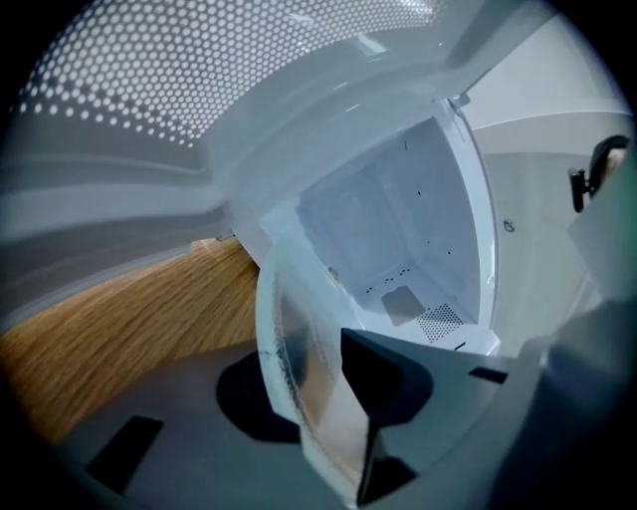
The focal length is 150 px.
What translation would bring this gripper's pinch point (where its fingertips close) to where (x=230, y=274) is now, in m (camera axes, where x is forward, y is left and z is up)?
(0.013, 0.087, 0.036)

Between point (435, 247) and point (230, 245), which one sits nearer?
point (230, 245)

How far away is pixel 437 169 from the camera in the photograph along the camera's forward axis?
120 mm

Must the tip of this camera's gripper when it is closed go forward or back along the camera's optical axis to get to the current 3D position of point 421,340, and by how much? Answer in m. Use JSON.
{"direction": "forward", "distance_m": 0.086}

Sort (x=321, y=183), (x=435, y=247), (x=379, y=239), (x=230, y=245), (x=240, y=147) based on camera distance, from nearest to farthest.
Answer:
(x=240, y=147)
(x=230, y=245)
(x=435, y=247)
(x=321, y=183)
(x=379, y=239)

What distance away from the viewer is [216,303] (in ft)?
0.316

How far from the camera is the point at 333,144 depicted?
0.265 feet

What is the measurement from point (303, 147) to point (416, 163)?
160 mm

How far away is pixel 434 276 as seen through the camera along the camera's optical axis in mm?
273

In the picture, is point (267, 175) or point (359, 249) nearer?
point (267, 175)

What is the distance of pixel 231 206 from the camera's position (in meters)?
0.083

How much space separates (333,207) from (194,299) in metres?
0.324

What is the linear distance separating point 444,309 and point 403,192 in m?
0.224

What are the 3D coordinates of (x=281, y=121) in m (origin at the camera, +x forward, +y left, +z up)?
(0.049, 0.016, 0.056)

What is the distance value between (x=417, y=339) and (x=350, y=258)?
0.798ft

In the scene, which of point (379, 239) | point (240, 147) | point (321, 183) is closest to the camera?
point (240, 147)

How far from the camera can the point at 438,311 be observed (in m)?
0.215

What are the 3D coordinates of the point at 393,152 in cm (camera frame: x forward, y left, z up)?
(17.3, -10.4, 14.3)

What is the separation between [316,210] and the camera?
0.353 metres

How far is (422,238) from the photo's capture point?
10.79 inches

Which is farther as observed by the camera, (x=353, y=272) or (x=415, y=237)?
(x=353, y=272)

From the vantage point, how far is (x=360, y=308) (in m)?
0.345

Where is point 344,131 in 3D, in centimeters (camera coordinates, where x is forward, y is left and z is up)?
(7.3, -1.5, 7.2)

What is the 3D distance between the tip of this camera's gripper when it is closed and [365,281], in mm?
325

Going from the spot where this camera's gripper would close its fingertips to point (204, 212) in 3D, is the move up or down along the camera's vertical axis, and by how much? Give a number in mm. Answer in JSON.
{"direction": "up", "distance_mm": 75}

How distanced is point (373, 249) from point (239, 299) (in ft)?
1.103

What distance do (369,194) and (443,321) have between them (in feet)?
0.968
